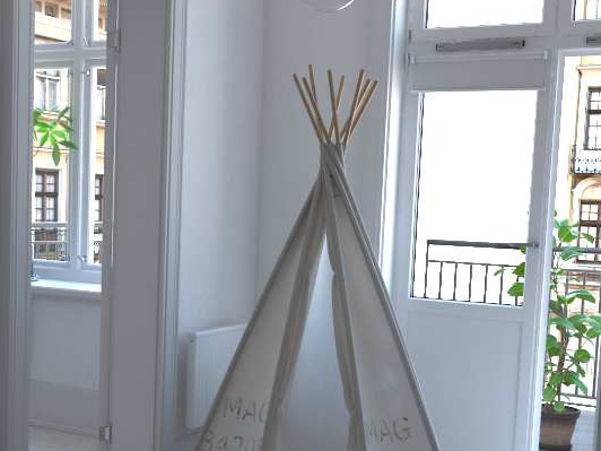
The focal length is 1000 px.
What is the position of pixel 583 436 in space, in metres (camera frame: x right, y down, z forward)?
(1.52, 1.14, 5.39)

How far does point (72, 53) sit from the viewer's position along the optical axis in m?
5.45

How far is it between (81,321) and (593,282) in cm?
2241

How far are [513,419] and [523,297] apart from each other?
1.69 ft

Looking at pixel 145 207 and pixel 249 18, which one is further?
pixel 249 18

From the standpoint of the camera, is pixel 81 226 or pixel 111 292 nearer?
pixel 111 292

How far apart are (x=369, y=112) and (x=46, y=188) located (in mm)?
2172

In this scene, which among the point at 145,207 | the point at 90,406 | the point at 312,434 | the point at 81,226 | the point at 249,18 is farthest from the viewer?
the point at 81,226

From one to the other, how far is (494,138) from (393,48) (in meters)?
0.56

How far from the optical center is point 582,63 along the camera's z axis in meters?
26.0

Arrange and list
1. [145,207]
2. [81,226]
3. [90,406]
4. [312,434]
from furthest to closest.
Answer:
[81,226]
[90,406]
[312,434]
[145,207]

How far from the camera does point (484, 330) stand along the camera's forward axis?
167 inches

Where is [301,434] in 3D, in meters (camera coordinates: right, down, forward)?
(0.00, 0.88, 4.15)

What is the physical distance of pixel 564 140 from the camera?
2613cm

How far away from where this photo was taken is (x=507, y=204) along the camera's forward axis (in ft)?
13.8

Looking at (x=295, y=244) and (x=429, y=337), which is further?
(x=429, y=337)

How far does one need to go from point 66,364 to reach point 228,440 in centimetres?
182

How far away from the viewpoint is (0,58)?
3.09m

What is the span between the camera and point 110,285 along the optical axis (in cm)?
395

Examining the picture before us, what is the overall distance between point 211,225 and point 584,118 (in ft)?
76.0

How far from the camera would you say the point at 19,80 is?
122 inches

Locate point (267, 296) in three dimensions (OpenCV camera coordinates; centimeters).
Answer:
(-12, 26, 366)

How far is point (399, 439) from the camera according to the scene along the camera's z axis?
3488 millimetres
